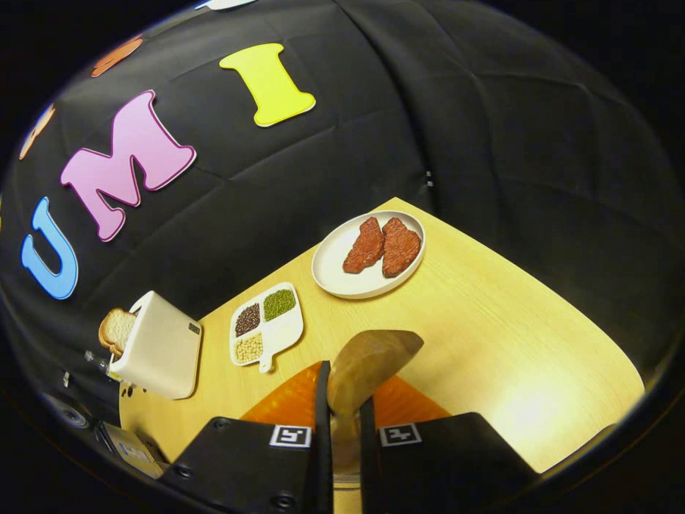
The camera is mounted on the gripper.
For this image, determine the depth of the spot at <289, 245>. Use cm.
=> 60.4 centimeters
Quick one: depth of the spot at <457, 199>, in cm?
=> 68.6 centimeters
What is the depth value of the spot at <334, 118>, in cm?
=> 49.3 centimeters
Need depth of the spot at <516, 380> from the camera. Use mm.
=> 148 millimeters
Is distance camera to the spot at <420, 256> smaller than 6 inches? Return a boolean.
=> false
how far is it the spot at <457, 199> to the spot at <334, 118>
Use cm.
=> 47.7 centimeters
